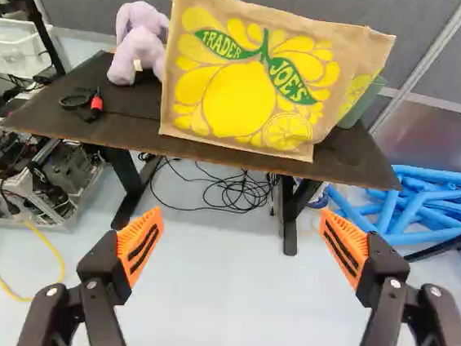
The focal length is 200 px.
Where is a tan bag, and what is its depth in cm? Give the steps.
Position in the image: (242, 82)
Endpoints: (166, 47), (350, 108)
Apparent size = √((350 − 166)² + (108 − 47)²) = 194 px
Physical size ≈ 44.1 cm
Distance from the camera = focal length × physical size ÷ apparent size = 200 × 44.1 ÷ 194 = 45.5 cm
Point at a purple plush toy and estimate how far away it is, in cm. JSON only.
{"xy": [139, 43], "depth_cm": 62.0}
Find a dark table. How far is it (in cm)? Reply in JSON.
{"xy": [72, 131], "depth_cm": 50.3}
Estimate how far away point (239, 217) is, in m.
1.132
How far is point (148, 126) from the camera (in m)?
0.560
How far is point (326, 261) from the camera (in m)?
1.045
